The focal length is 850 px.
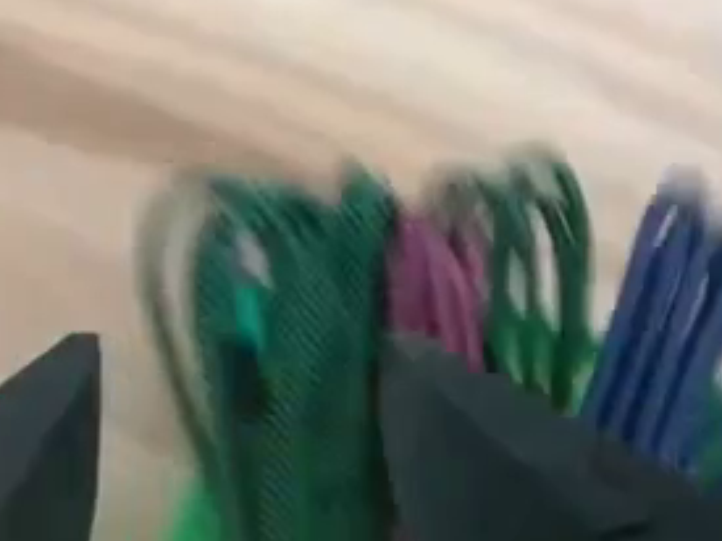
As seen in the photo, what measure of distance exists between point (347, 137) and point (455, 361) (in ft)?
0.530

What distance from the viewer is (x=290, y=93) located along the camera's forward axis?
254mm

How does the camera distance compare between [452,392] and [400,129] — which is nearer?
[452,392]

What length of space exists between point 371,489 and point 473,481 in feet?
0.285

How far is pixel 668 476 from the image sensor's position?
79 mm

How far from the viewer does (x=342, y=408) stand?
16.9 centimetres

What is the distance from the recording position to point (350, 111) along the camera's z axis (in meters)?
0.258

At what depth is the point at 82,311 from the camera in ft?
0.730

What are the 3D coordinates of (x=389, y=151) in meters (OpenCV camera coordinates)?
(0.007, -0.035, 0.257)

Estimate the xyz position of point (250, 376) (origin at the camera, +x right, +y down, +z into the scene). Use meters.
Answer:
(-0.022, 0.021, 0.167)

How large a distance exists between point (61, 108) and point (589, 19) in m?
0.167

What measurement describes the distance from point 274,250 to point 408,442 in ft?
0.246

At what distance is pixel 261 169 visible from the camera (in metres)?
0.246

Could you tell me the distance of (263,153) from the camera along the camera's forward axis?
24.7 centimetres

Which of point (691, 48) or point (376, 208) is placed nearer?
point (376, 208)

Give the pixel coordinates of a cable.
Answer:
[660, 311]

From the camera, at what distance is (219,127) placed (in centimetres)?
24.6

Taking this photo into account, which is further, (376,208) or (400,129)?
(400,129)
